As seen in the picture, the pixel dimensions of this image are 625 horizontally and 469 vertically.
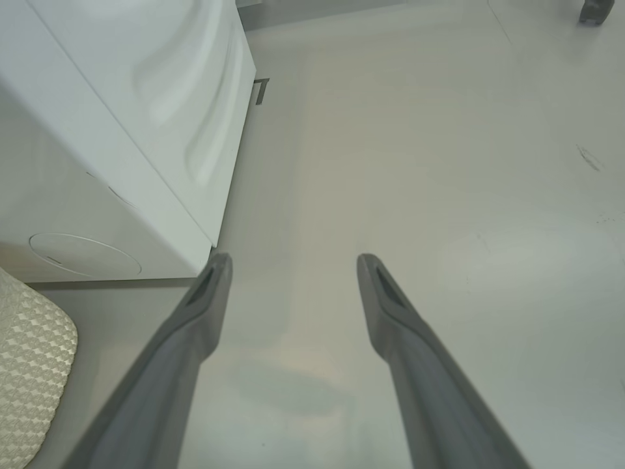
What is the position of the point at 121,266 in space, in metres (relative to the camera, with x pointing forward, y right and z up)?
(0.336, -0.217, -0.035)

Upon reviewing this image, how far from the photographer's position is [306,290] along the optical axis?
0.363 metres

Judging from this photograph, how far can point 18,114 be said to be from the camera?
0.569 feet

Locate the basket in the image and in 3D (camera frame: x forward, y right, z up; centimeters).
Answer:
(15,365), at (25.9, -28.3, -12.3)

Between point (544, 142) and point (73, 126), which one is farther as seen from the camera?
point (544, 142)

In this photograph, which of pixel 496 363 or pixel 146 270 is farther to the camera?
pixel 146 270

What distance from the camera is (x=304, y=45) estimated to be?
74.6cm

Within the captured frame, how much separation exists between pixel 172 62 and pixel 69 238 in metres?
0.209

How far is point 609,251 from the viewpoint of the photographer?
1.103 ft

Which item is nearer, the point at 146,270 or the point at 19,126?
the point at 19,126

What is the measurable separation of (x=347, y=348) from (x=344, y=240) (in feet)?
0.448

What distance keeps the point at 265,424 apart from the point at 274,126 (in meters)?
0.472

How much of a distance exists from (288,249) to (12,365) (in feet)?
1.012

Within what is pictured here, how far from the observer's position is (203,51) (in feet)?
1.339

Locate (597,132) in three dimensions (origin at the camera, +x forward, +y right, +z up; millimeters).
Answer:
(437, 363, 130)

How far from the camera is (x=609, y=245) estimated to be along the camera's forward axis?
340 millimetres

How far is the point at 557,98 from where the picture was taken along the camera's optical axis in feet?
1.607

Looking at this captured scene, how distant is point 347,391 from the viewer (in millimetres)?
287
